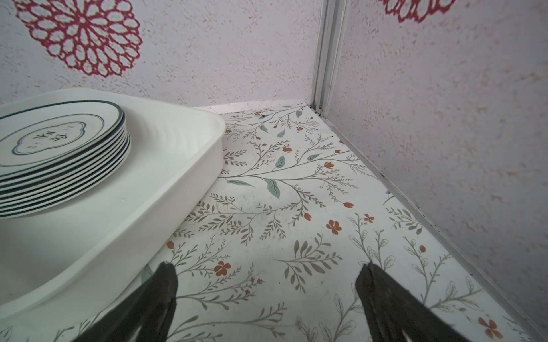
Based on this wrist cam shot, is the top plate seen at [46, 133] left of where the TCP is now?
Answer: Yes.
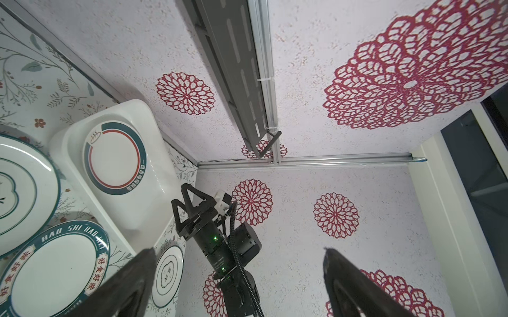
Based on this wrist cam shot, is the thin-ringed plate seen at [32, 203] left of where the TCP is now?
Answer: Yes.
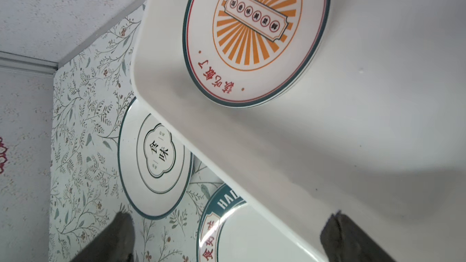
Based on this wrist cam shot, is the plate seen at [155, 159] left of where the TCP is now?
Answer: Yes.
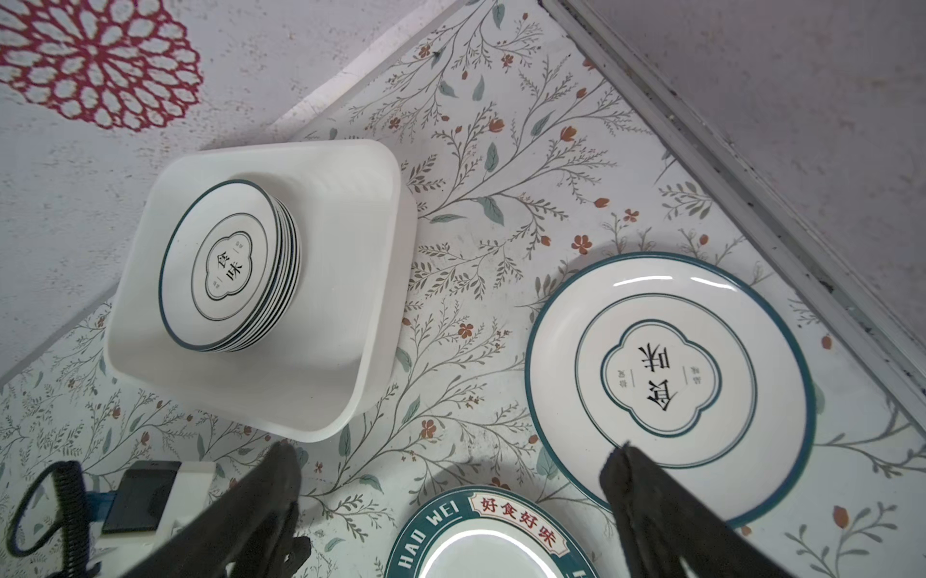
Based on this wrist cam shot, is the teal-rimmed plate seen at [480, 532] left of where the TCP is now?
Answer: No.
